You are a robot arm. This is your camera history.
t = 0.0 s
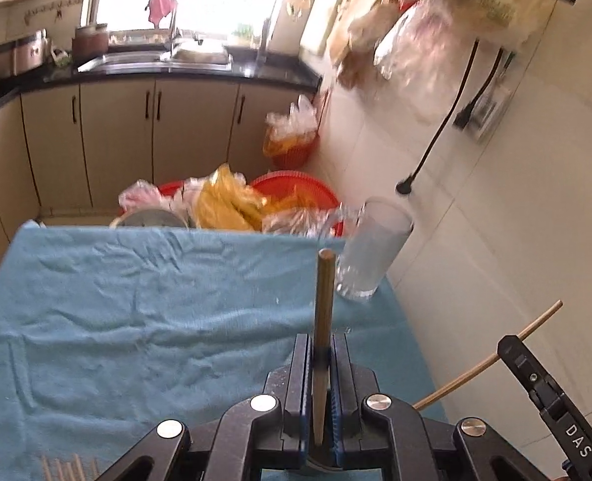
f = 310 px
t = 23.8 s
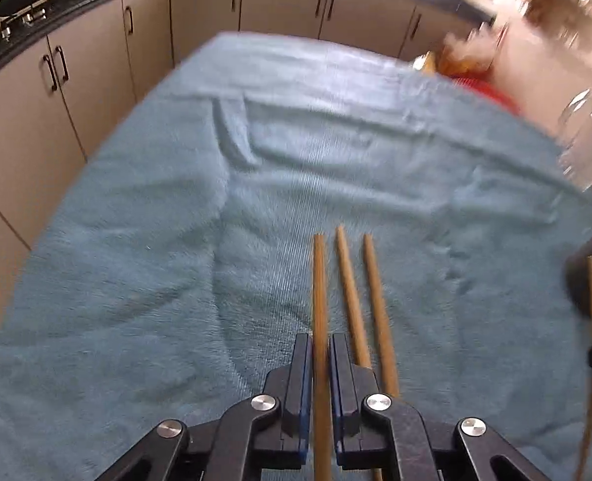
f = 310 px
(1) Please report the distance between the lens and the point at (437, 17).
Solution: In this image, the depth of the point at (437, 17) is roughly 93.5 cm.
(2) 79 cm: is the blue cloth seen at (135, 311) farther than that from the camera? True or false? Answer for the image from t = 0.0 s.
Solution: False
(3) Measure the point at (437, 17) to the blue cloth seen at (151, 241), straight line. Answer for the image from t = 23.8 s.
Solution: The distance separating the point at (437, 17) and the blue cloth seen at (151, 241) is roughly 140.0 cm.
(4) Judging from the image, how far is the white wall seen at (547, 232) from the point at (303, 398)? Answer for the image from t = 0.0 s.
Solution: The direct distance between the white wall seen at (547, 232) and the point at (303, 398) works out to 44.4 cm.
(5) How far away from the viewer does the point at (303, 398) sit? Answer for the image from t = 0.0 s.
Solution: Seen from the camera, the point at (303, 398) lies at a depth of 8.0 cm.
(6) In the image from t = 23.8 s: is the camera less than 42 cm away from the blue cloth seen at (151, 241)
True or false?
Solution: True
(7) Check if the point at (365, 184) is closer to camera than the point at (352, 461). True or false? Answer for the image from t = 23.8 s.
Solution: False
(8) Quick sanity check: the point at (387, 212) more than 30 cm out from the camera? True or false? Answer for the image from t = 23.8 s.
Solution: False
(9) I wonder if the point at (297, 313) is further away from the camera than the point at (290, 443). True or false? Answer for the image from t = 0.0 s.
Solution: True
